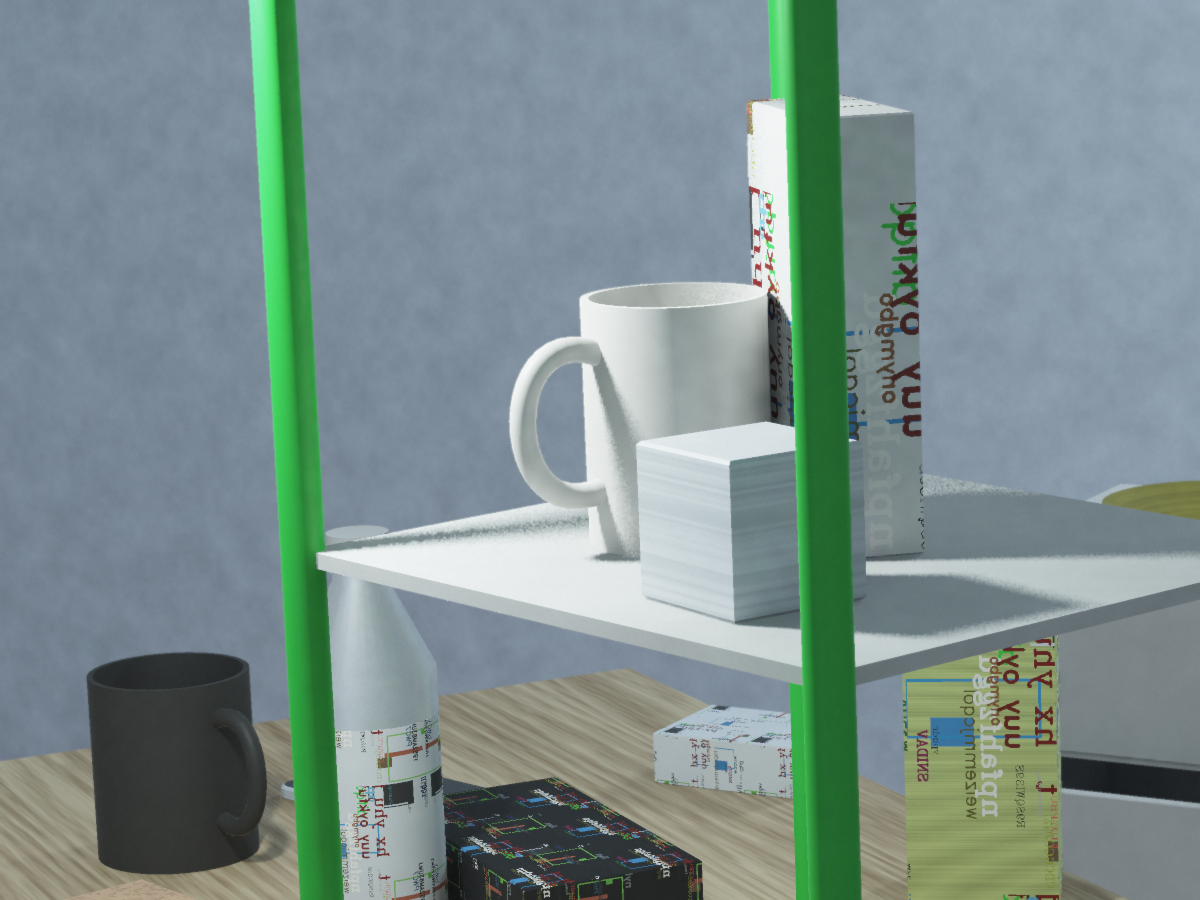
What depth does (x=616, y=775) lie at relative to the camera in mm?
2092

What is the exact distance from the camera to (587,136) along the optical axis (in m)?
4.873

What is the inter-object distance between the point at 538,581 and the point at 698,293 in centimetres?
15.0

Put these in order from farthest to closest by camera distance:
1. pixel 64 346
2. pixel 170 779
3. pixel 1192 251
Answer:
pixel 64 346 → pixel 1192 251 → pixel 170 779

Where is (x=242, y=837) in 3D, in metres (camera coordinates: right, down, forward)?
(-0.193, 0.209, 1.950)

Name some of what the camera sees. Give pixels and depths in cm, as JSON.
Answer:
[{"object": "box", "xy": [727, 752], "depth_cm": 204.3}]

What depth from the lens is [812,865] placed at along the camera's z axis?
1187 mm

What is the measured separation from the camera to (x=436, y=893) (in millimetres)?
1726

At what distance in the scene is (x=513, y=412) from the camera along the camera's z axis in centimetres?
135.8

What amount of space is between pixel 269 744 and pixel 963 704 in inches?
22.09

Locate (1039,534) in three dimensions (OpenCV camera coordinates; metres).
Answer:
(0.169, 0.032, 1.385)

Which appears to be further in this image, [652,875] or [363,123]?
[363,123]

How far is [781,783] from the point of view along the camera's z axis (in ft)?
6.655

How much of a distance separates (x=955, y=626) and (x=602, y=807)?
0.594 metres

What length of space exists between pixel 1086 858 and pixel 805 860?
1.443m

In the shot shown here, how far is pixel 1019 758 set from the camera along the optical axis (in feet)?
5.854

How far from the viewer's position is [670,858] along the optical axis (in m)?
1.717

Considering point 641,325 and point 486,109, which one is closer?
point 641,325
